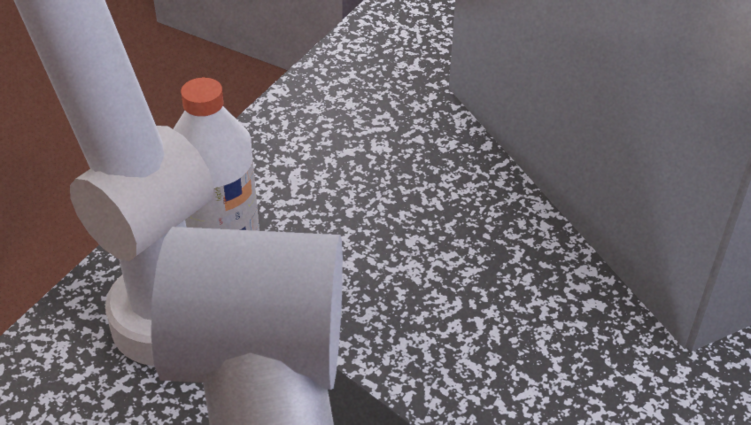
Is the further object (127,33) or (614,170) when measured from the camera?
(127,33)

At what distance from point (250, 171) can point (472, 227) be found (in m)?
0.210

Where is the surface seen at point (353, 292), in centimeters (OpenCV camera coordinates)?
(-1.8, 6.5, 87.0)

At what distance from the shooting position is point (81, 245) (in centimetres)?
209.3

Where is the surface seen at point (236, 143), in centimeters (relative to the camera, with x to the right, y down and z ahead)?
(-10.5, -5.2, 80.6)

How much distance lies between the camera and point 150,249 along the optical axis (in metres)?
0.748

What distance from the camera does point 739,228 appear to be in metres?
0.739

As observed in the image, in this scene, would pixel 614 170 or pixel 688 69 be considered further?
pixel 614 170

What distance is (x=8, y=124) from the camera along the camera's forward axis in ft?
7.738

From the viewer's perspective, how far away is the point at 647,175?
0.802 meters

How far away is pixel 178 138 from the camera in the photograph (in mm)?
735

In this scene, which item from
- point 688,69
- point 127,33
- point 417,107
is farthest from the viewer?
point 127,33

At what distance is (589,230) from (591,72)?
0.483ft

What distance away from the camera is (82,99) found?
0.678m

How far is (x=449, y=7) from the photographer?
1171mm

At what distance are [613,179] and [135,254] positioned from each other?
0.377 metres

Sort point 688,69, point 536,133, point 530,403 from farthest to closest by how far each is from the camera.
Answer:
point 536,133 > point 530,403 > point 688,69

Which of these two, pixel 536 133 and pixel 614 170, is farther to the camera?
pixel 536 133

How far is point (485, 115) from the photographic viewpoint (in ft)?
3.320

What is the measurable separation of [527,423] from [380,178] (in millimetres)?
286

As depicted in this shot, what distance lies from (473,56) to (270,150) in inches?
8.24

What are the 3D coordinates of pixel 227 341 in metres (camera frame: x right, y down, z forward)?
(-0.051, 0.044, 0.364)

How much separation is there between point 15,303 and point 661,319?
145.2 centimetres
